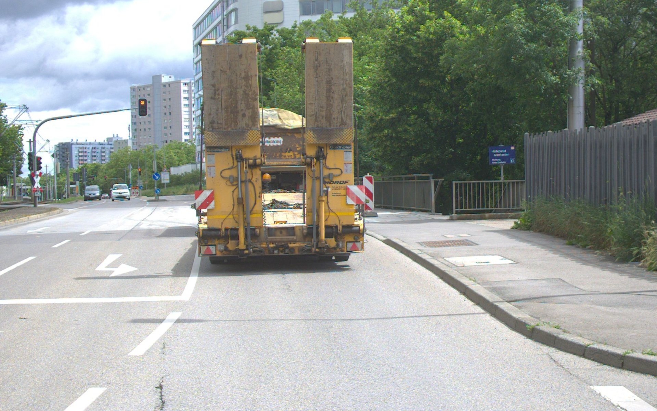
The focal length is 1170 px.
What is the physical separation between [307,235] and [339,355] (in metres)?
7.60

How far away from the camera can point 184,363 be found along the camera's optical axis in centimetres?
954

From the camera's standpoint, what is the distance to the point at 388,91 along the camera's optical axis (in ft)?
139

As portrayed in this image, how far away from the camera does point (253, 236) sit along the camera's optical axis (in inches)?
677

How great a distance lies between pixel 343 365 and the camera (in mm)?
9462

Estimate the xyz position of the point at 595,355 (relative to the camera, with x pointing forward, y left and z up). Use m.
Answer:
(9.63, -2.21, -1.26)

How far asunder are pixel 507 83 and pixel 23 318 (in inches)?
901

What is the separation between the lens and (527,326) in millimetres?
11029

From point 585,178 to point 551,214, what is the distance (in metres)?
1.94

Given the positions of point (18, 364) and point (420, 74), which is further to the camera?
point (420, 74)

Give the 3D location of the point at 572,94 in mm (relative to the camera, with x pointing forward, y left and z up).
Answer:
(33850, -7098, 3052)

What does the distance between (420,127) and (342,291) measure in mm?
26462

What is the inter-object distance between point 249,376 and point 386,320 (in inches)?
136

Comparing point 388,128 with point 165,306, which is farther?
point 388,128

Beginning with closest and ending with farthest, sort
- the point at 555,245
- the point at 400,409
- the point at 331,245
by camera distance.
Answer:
the point at 400,409 < the point at 331,245 < the point at 555,245

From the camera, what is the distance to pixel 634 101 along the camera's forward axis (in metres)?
34.8

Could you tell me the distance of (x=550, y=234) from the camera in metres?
23.0

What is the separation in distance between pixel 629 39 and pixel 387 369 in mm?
26696

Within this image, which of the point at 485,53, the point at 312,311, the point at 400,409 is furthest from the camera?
the point at 485,53

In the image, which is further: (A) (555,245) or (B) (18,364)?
(A) (555,245)

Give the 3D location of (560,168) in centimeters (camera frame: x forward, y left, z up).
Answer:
(2328, -465, 65)

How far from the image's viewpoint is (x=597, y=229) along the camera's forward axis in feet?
61.9

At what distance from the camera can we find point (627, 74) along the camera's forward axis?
112ft
